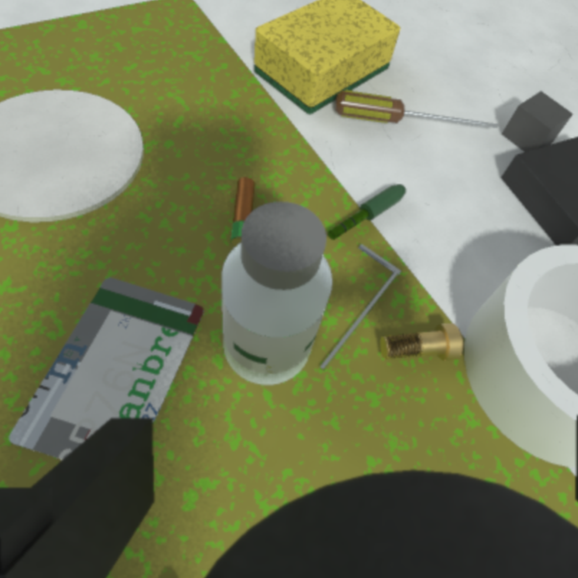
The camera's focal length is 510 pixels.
Query: What distance separates the hex key at column 367, row 308 from the camera? Tell me briefly.
Result: 10.7 inches or so.
Query: hey which is further back, the coaster at column 48, row 156 or the bottle at column 275, row 292
Tell me briefly.
Result: The coaster, by depth.
Query: depth check: the plug at column 370, row 209 vs the bolt at column 424, row 344, which is farther
Answer in a sentence.
Result: I think the plug.
Query: More than 8 inches between the camera and the point at column 158, row 65? Return a boolean.
Result: true
